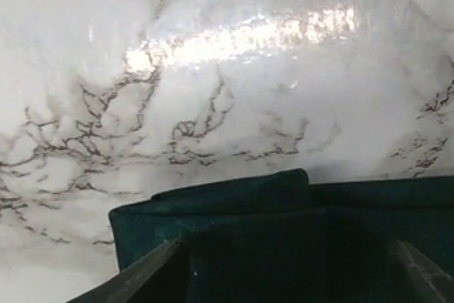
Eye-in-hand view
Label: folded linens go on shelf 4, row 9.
Which direction and how far sideways to align the fingertips with the spot @ [241, 292] in inches? Answer in JSON. Positive means right. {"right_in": -0.5}
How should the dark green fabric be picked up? Pinch a raised fold gently and lift it slowly so it doesn't bunch up.
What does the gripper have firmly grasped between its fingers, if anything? Nothing that can be seen.
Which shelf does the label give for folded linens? The label says they go on shelf 4.
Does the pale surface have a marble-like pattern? Yes, it does.
